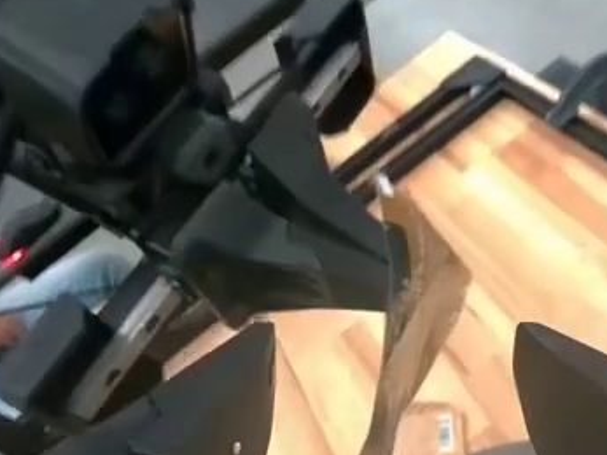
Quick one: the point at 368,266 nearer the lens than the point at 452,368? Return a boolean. True
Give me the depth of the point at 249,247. 177 millimetres.
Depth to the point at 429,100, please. 716 millimetres.
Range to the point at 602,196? 529 millimetres.
